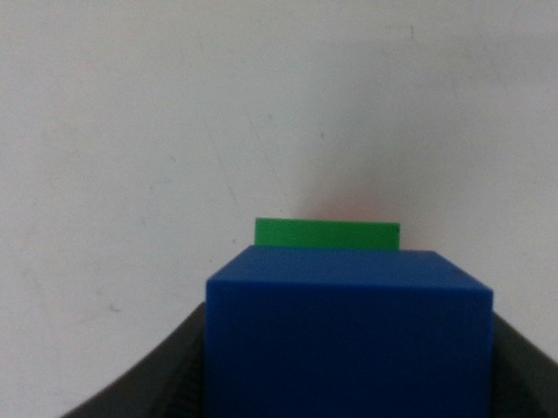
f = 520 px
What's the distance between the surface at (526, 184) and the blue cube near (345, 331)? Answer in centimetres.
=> 19.9 centimetres
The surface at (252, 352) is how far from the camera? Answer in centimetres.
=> 10.6 centimetres
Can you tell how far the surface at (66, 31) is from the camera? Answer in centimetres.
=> 29.5 centimetres
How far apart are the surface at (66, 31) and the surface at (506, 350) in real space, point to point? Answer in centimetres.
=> 28.4 centimetres
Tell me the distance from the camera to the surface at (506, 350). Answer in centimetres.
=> 9.3 centimetres
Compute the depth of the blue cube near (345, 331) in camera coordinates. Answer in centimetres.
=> 10.5 centimetres
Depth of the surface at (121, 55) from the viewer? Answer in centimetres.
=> 29.1 centimetres
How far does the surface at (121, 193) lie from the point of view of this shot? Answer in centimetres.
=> 28.3 centimetres
